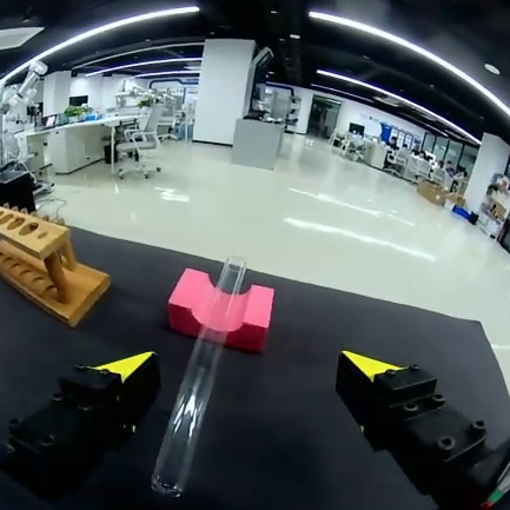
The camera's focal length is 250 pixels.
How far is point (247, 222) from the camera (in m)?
2.15
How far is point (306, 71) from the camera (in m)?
4.54
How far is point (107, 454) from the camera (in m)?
0.11
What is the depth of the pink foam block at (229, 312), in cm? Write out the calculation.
Actual size ≈ 7.8 cm
Endpoints: (170, 298), (268, 322)
Size in the image = √((268 − 170)² + (322 − 298)²) = 101 px
Depth = focal length × actual size / size in the image = 250 × 7.8 / 101 = 19.3 cm
